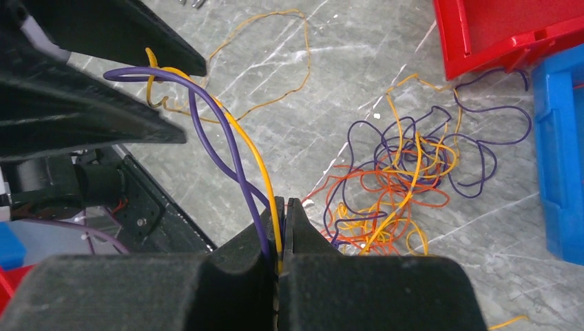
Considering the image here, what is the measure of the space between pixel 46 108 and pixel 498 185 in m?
0.34

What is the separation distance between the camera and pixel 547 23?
0.878 ft

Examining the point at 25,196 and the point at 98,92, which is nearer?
the point at 98,92

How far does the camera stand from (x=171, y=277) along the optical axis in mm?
31

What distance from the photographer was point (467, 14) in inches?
11.48

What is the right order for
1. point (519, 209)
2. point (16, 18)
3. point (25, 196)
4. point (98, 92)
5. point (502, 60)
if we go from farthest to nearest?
point (25, 196), point (519, 209), point (502, 60), point (16, 18), point (98, 92)

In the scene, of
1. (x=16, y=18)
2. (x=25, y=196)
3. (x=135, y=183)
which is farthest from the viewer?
(x=135, y=183)

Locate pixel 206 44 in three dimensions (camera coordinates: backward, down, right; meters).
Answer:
(-0.414, -0.166, -0.126)

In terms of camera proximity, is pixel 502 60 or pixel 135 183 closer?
pixel 502 60

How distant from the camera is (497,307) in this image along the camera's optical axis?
27.8cm

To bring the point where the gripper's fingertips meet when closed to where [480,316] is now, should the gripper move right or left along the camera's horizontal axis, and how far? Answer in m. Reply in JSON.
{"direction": "right", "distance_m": 0.024}

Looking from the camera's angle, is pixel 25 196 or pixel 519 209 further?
pixel 25 196

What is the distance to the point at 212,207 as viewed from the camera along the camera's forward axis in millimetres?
404

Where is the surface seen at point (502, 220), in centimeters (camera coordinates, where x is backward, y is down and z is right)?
(-27.9, 5.3, 19.3)

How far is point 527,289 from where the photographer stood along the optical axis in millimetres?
270

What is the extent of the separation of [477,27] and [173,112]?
38.8 centimetres

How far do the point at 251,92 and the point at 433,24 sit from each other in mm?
220

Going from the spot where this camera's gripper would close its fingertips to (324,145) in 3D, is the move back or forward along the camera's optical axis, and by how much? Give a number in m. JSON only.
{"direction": "forward", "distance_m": 0.197}

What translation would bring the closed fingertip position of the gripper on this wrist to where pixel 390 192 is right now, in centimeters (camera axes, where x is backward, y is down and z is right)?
(-16.8, 1.1, 10.4)

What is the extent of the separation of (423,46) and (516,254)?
0.722 feet

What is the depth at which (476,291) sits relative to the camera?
0.28 metres

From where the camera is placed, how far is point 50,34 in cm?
14.0

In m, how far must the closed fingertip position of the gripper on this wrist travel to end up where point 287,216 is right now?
0.04

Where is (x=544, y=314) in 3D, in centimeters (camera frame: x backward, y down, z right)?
(-26.5, 13.5, 22.1)

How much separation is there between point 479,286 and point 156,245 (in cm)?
41.0

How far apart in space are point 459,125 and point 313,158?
0.16 meters

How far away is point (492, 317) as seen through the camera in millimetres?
279
